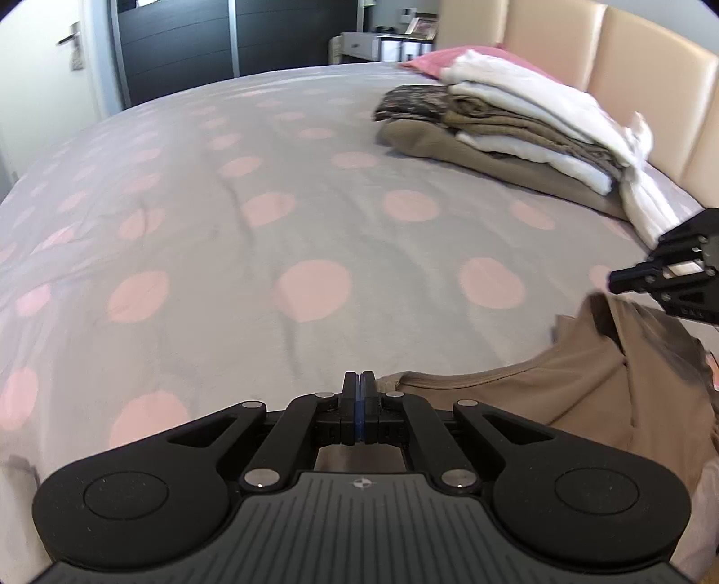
the pink pillow located at <427, 59> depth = 104.1 cm
camera-to-point <462, 408> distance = 9.3 cm
the tan shirt located at <584, 395> z distance from camera = 19.6 cm
